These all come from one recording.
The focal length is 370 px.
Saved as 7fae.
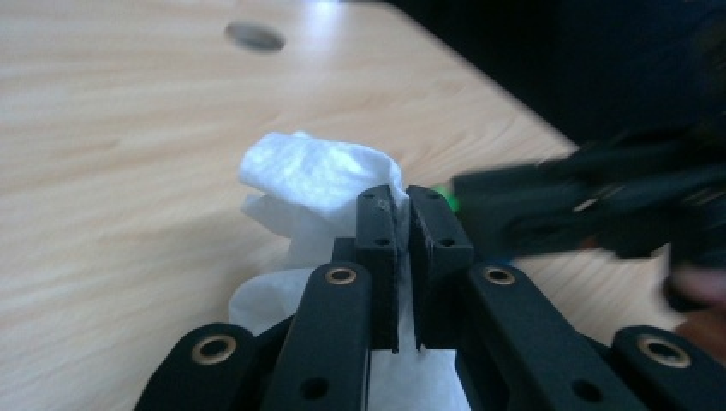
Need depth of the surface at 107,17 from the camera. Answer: 26.3 cm
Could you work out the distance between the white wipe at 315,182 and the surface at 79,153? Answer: 15.6 cm
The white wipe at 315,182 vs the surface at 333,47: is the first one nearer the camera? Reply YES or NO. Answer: YES
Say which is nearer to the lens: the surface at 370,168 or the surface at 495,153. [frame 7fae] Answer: the surface at 370,168
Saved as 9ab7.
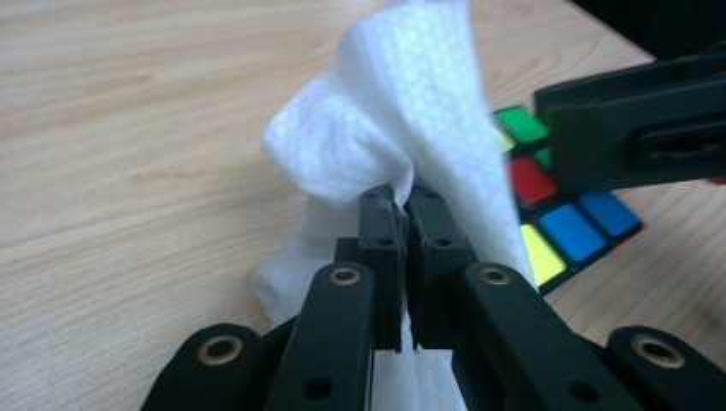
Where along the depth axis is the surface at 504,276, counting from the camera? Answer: 6.9 cm
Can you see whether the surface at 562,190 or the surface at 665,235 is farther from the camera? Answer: the surface at 665,235
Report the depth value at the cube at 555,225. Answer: 10.0 cm
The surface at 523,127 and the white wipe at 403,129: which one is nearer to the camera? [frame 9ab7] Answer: the white wipe at 403,129
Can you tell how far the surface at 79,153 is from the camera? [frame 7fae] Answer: 18.0 cm
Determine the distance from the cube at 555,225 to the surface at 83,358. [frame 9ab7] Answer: 13.8 cm
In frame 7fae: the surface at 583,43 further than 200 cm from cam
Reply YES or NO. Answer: NO
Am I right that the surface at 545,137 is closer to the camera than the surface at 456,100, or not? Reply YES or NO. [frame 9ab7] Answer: NO
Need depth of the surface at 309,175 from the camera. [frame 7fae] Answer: 9.1 cm
